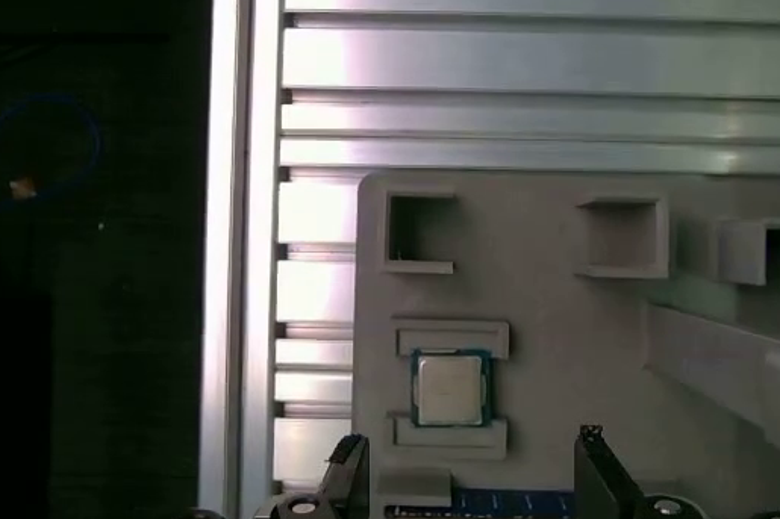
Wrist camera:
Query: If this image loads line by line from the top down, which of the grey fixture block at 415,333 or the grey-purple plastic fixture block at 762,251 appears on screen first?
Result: the grey-purple plastic fixture block
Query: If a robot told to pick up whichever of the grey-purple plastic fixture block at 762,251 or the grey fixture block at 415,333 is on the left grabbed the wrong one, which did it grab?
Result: the grey-purple plastic fixture block
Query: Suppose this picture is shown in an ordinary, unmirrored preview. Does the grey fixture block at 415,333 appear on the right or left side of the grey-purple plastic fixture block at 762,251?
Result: left
